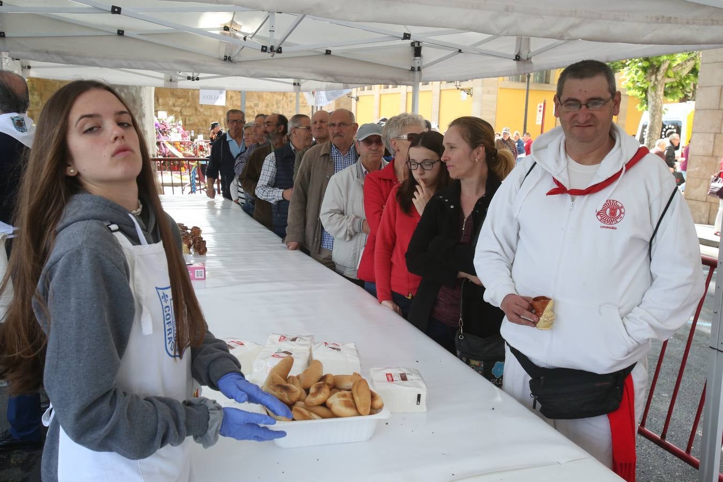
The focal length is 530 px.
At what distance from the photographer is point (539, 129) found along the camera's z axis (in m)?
24.5

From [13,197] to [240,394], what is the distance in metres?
1.73

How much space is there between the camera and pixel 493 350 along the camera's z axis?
2.12 metres

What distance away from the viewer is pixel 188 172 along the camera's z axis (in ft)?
46.9

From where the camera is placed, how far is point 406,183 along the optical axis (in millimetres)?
2588

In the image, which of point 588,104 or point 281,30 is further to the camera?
point 281,30

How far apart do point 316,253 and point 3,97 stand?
197 cm

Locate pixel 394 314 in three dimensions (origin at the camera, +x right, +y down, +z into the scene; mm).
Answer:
(147, 329, 2385)

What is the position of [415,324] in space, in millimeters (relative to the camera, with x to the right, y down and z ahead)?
(234, 363, 2326)

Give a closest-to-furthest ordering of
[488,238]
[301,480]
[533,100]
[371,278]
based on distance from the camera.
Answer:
[301,480] < [488,238] < [371,278] < [533,100]

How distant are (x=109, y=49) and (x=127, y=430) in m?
4.22

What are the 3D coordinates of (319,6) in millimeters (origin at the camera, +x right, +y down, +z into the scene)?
(-131, -740, 1687)

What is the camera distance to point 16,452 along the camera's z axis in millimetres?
2535

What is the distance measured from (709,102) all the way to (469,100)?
15907mm

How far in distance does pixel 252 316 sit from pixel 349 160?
5.81ft

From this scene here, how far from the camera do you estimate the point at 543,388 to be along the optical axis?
162cm

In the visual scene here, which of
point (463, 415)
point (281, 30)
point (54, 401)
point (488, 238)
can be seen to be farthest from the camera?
point (281, 30)

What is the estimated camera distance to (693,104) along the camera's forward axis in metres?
14.6

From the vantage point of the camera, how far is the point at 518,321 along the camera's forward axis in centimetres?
158

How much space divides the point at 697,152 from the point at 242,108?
8136 mm

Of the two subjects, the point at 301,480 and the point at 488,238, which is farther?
the point at 488,238

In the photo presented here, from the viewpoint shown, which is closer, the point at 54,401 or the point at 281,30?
the point at 54,401

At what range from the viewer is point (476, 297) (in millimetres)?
2209
